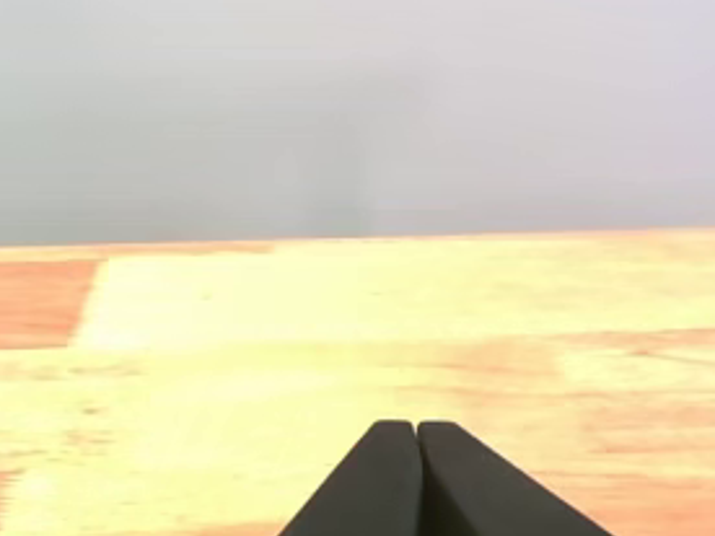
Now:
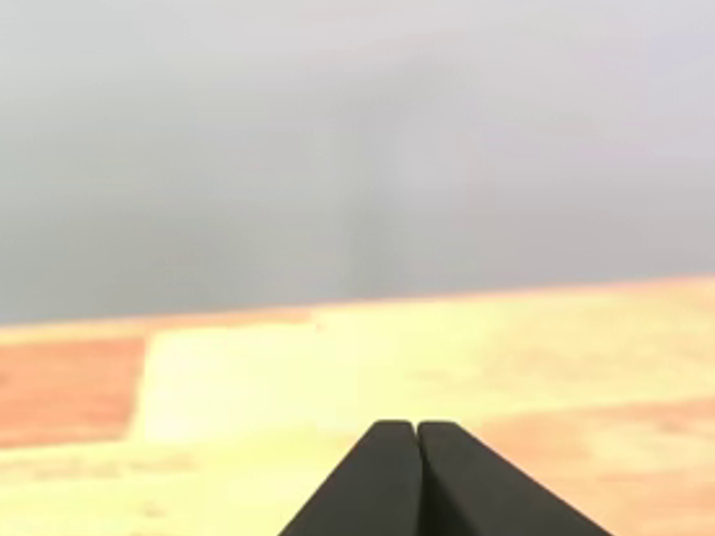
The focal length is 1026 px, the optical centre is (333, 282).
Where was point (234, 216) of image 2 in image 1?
[200, 217]
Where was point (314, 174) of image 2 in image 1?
[283, 178]
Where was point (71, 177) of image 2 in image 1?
[35, 168]
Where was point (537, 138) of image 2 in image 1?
[509, 151]
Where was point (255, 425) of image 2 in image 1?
[206, 338]
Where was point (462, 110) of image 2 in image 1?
[435, 118]
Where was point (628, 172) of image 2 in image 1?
[598, 190]
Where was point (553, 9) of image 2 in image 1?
[529, 19]
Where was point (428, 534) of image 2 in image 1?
on the gripper
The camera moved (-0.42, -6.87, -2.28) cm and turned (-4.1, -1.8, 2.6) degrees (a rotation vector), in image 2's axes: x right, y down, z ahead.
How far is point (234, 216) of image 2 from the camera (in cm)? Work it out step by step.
Same point in image 1: (200, 217)
Lens distortion: small
Corrected for the turn = (200, 217) rotated by (4.1, 1.8, -2.6) degrees = (227, 149)
Shift in y = 149 - 216 = -67 px
Pixels from centre = 149 - 282 = -133 px
Depth = (focal length * move down - pixels from centre * move ahead) / shift = (1026 * (-6.87) - (-133) * (-2.28)) / (-67) = (-7048.62 - 303.24) / (-67) = -7351.86 / (-67) = 109.7 cm
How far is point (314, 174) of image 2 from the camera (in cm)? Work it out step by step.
Same point in image 1: (283, 178)
Lens distortion: small
Corrected for the turn = (283, 178) rotated by (4.1, 1.8, -2.6) degrees = (309, 105)
Shift in y = 105 - 174 = -69 px
Pixels from centre = 105 - 282 = -177 px
Depth = (focal length * move down - pixels from centre * move ahead) / shift = (1026 * (-6.87) - (-177) * (-2.28)) / (-69) = (-7048.62 - 403.56) / (-69) = -7452.18 / (-69) = 108.0 cm
